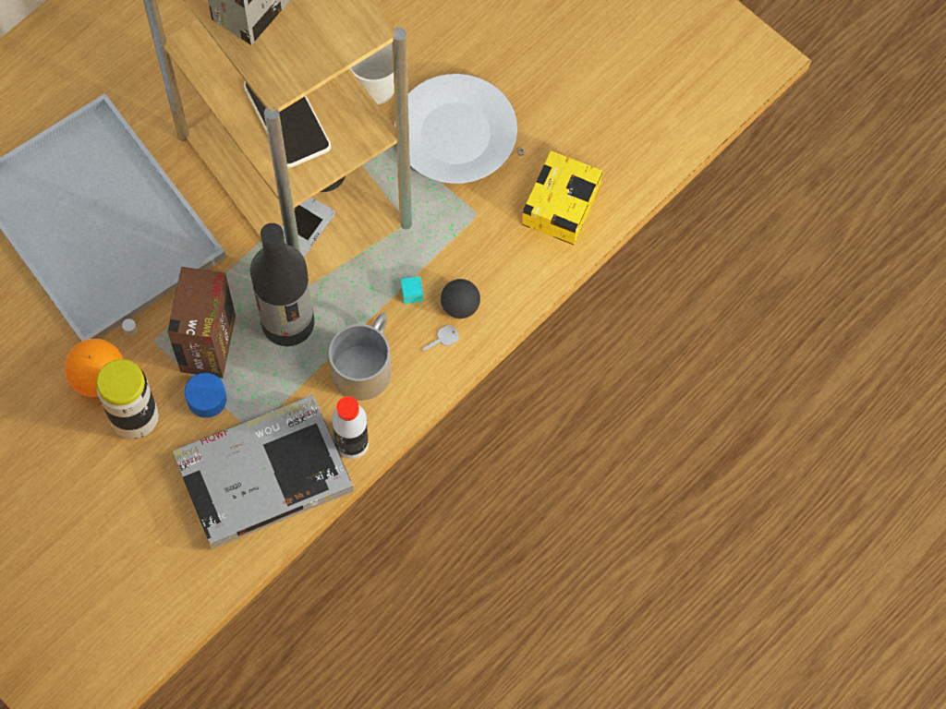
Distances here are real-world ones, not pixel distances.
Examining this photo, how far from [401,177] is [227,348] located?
0.348 metres

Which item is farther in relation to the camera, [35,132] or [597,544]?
[597,544]

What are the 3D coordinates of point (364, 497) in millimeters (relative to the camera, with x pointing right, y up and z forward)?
(-198, -261, 3796)

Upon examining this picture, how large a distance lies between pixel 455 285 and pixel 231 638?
106.2 centimetres

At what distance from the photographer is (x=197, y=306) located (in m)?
2.796

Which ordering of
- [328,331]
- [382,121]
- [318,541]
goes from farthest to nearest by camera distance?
[318,541] → [328,331] → [382,121]

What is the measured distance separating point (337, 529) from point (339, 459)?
939 millimetres

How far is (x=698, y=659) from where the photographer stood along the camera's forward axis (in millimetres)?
3695

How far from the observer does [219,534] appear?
110.65 inches

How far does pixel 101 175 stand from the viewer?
3.033 metres

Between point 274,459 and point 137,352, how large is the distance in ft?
0.868

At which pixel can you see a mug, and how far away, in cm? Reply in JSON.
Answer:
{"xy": [361, 360], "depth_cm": 293.3}

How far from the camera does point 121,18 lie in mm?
3132

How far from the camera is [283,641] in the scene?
12.126 feet

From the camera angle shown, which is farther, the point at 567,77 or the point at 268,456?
the point at 567,77

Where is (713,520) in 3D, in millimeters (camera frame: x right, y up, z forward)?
(439, -302, 3789)

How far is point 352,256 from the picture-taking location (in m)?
2.987

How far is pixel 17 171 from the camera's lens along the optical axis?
3034 mm
